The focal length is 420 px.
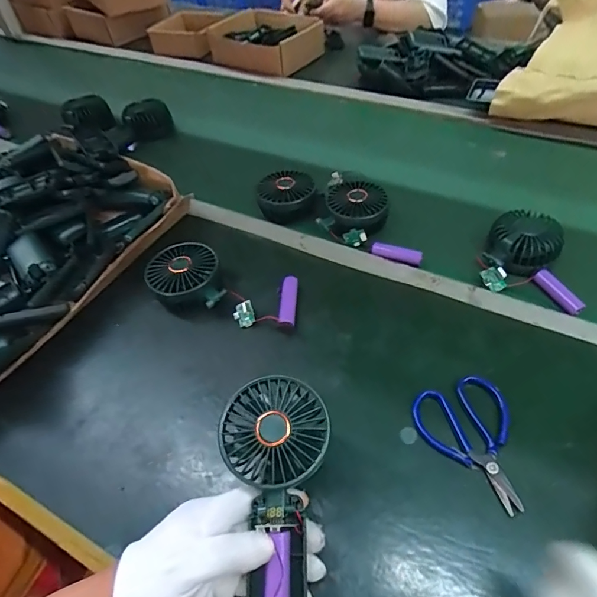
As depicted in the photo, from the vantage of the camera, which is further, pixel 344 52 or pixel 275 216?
pixel 344 52

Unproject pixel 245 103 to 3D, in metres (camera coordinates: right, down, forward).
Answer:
(-0.118, -0.446, 1.008)

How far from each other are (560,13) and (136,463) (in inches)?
44.77

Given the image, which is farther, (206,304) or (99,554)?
(206,304)

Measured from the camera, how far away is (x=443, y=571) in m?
0.319

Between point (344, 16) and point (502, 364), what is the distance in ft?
3.566

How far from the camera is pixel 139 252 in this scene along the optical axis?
22.98 inches

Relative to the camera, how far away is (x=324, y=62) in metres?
1.042

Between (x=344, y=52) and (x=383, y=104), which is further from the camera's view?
(x=344, y=52)

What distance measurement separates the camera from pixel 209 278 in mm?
513

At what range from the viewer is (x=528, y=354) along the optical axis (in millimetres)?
425

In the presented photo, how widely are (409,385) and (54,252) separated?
1.597ft

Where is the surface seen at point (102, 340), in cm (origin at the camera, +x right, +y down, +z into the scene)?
(-23.6, 5.3, 52.6)

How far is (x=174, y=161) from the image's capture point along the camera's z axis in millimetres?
870

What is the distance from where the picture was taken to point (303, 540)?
1.022ft

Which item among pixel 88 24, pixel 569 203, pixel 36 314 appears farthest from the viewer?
pixel 88 24

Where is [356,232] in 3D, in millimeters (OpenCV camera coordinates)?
(79, -87, 569)

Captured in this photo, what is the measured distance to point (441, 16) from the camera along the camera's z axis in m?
1.082

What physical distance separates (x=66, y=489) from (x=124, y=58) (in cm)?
108.3

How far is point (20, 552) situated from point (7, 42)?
1.322 m

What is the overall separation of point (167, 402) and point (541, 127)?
2.438 feet

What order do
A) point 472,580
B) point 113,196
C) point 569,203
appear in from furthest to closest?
point 113,196
point 569,203
point 472,580

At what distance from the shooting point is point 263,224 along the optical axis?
2.041 ft
